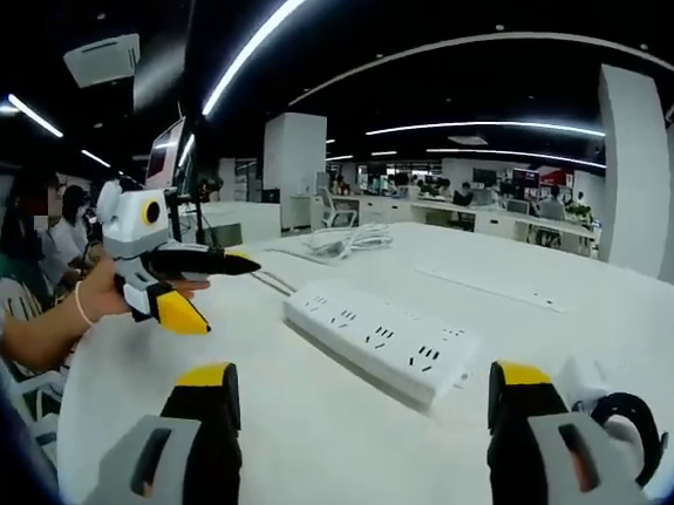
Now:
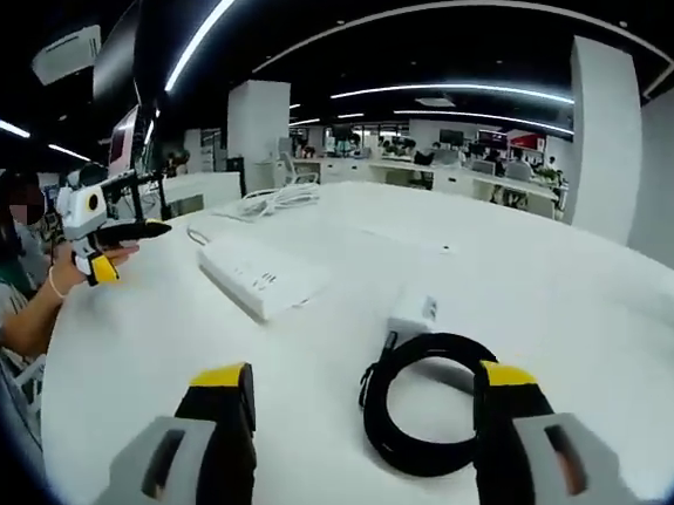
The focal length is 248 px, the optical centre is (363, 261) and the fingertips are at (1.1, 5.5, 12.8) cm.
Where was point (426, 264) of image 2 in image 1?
[544, 322]
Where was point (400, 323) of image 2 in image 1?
[587, 393]
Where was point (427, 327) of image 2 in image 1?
[605, 391]
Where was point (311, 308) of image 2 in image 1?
[477, 386]
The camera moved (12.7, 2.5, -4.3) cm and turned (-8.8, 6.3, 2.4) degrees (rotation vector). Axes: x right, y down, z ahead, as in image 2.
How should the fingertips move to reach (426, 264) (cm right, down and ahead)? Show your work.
In image 1: (544, 322)
Lens distortion: too large to triangulate
Estimated depth: about 34.8 cm
Right of the camera: about 9.0 cm
Down from the camera: about 0.4 cm
Offset = (right, down, depth) - fingertips = (9.0, 0.4, 34.8) - (1.1, 5.5, 12.8) = (7.9, -5.1, 22.0) cm
Between the fingers? no
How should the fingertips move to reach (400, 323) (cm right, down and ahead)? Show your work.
In image 1: (587, 393)
Lens distortion: too large to triangulate
Estimated depth: about 17.6 cm
Right of the camera: about 2.7 cm
Down from the camera: about 4.6 cm
Offset = (right, down, depth) - fingertips = (2.7, 4.6, 17.6) - (1.1, 5.5, 12.8) = (1.6, -0.9, 4.8) cm
Between the fingers? no
